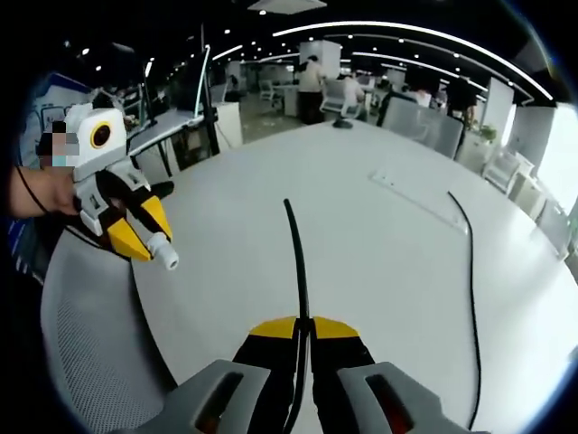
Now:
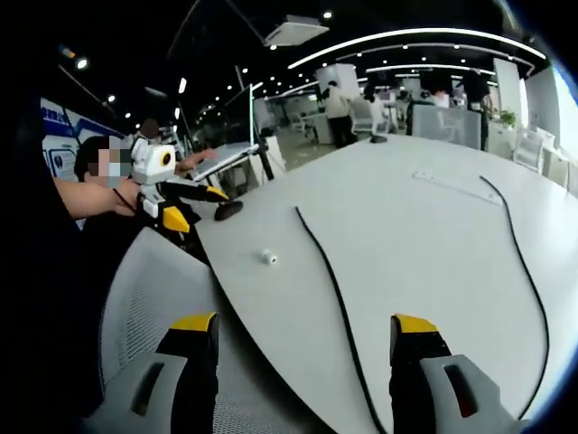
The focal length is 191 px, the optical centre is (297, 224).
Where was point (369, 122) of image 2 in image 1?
[340, 103]
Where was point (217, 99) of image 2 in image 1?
[192, 56]
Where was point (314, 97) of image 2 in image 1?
[291, 68]
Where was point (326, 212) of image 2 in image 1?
[257, 210]
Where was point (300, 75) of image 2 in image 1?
[283, 44]
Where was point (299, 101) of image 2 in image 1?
[275, 69]
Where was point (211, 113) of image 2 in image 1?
[182, 70]
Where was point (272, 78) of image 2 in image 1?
[253, 42]
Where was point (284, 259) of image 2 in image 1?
[200, 268]
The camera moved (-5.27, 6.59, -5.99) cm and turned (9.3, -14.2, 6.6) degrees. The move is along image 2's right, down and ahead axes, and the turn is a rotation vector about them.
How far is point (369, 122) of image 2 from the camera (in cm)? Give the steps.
Match in image 1: (340, 103)
Lens distortion: too large to triangulate
Depth ≈ 244.6 cm
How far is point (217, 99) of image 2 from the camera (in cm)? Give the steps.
Match in image 1: (192, 56)
Lens distortion: too large to triangulate
Depth ≈ 381.3 cm
